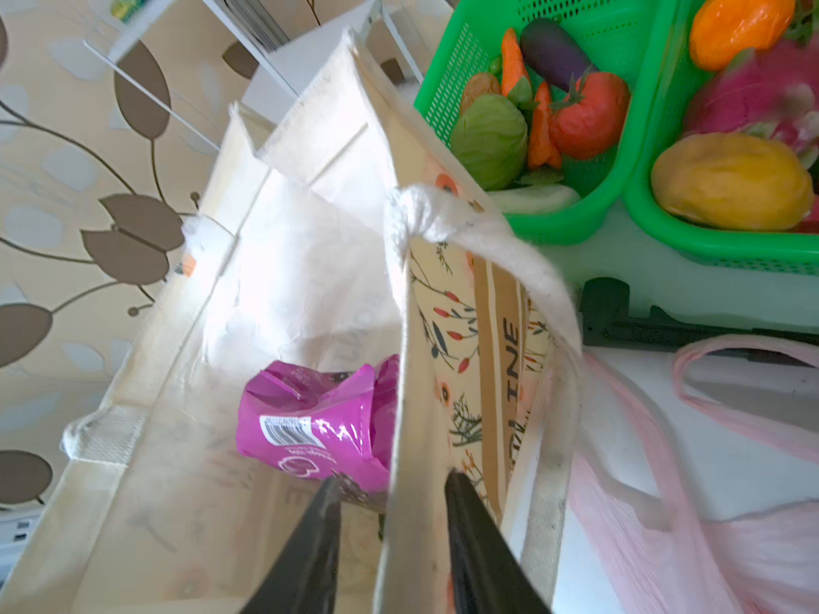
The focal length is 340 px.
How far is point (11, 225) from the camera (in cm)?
50.0
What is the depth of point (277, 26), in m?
0.700
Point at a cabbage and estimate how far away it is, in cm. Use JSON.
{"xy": [490, 137], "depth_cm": 35.9}
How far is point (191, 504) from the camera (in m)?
0.238
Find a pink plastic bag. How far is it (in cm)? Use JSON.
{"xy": [787, 561], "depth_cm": 21.5}
